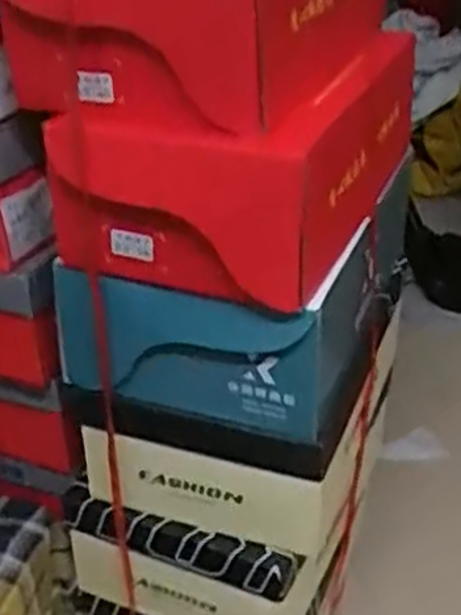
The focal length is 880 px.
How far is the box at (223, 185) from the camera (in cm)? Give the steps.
Edges: (54, 229), (408, 140)
Actual size ≈ 28.0 cm
Size in the image = √((408 - 54)² + (229 - 140)²) = 365 px
Depth = focal length × actual size / size in the image = 880 × 28.0 / 365 = 67.5 cm
